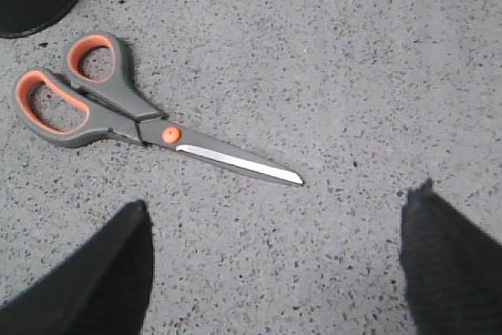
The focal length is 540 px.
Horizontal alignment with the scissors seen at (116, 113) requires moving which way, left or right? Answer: left
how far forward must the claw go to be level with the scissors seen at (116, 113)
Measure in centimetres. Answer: about 19.7cm
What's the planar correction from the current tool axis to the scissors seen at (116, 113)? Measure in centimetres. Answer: left: 9.4cm; down: 5.5cm
